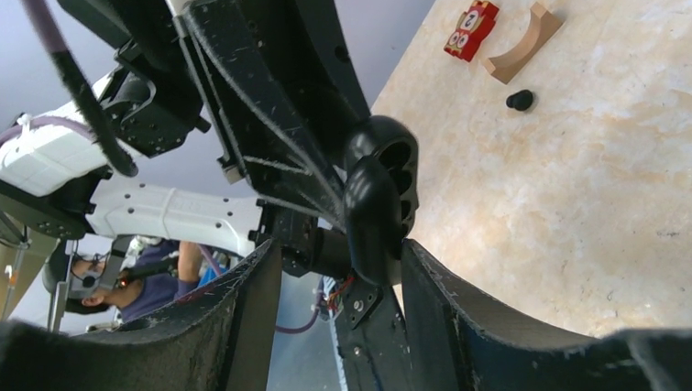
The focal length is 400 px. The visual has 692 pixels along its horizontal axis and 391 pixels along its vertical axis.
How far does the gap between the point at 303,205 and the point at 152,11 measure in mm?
145

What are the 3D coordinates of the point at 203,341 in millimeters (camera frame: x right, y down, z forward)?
(-24, 24, 66)

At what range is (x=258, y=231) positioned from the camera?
0.480 meters

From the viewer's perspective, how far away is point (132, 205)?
46.2 centimetres

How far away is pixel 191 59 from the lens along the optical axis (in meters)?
0.188

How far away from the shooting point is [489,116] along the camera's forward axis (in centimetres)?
42.2

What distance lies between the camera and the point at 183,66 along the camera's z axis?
0.871 ft

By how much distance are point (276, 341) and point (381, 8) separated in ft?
2.013

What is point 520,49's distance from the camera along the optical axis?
1.317ft

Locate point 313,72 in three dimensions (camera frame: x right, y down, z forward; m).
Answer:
(-0.017, -0.062, 0.199)

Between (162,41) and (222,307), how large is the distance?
21.2 centimetres

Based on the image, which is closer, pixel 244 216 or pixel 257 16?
pixel 257 16

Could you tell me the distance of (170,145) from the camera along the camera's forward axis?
31.5cm

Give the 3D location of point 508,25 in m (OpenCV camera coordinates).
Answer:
(0.185, -0.195, 0.446)

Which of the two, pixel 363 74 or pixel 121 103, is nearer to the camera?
pixel 121 103

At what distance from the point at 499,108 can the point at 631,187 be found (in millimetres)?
171

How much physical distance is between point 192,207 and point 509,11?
0.438 meters

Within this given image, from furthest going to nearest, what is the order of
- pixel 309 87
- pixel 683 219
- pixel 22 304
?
pixel 22 304
pixel 683 219
pixel 309 87

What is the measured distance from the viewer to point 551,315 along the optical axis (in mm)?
287

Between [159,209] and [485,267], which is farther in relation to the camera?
[159,209]

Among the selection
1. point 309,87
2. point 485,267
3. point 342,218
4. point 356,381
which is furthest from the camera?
point 356,381

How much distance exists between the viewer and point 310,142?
172 mm

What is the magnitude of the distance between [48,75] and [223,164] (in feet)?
2.053
